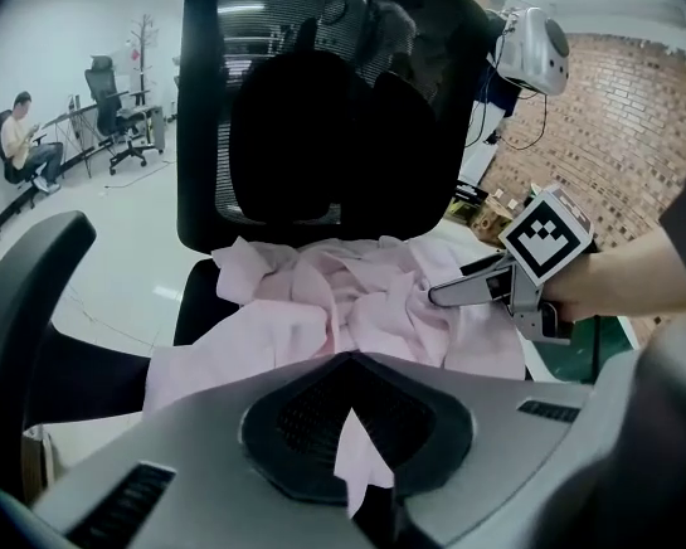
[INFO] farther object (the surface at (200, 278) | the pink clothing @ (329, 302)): the surface at (200, 278)
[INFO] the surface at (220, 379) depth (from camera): 13.3 cm
